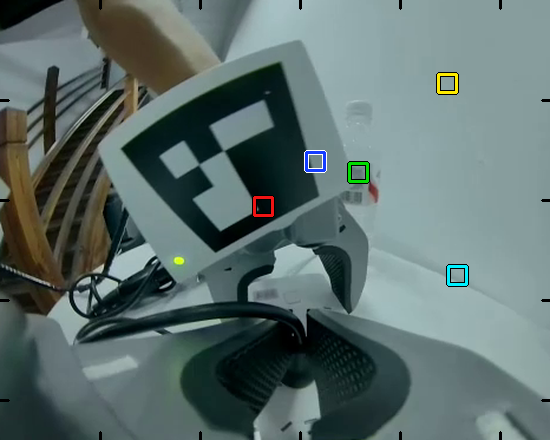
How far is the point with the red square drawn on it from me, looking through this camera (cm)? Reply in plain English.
Measured from the camera, the point with the red square drawn on it is 8.2 cm away.
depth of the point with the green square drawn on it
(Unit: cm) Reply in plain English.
The range from the camera to the point with the green square drawn on it is 17.6 cm.
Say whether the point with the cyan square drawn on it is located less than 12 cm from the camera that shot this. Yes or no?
no
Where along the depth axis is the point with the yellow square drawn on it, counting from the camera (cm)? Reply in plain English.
Judging by eye, the point with the yellow square drawn on it is 14.0 cm from the camera.
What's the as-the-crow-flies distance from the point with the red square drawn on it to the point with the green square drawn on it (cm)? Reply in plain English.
The distance from the point with the red square drawn on it to the point with the green square drawn on it is 14.1 cm.
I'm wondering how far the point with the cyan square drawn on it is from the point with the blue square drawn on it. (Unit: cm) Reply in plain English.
Straight-line distance, the point with the blue square drawn on it to the point with the cyan square drawn on it: 28.7 cm.
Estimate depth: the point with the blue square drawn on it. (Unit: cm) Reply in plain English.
Judging by eye, the point with the blue square drawn on it is 7.5 cm from the camera.
